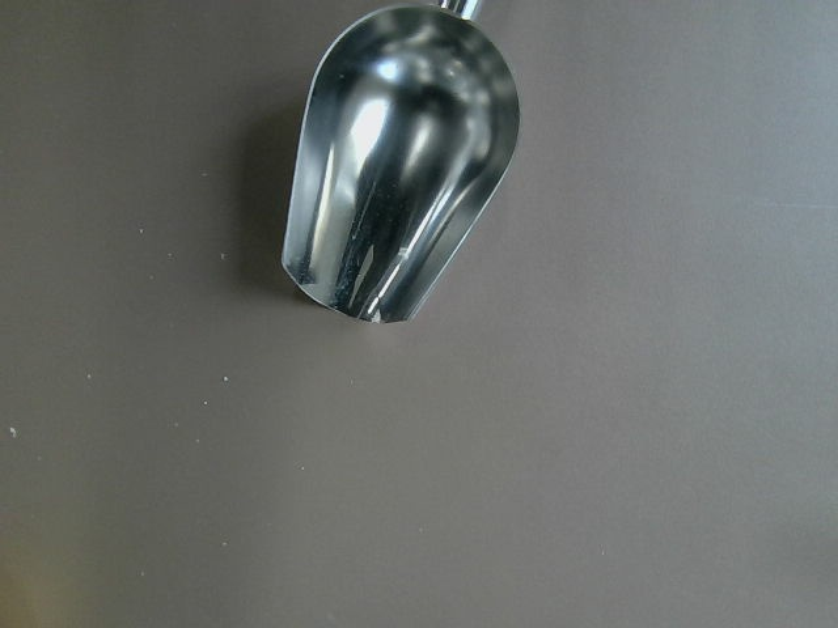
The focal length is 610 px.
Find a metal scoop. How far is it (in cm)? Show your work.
Pixel: (409, 138)
Opposite edges: (300, 139), (502, 174)
Size in pixels = √((502 - 300)² + (174 - 139)²) = 205 px
Real size ≈ 9.6 cm
Depth = focal length × real size / size in pixels = 610 × 9.6 / 205 = 28.6 cm
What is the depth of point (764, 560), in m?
0.329
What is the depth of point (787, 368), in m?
0.327
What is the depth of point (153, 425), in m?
0.317
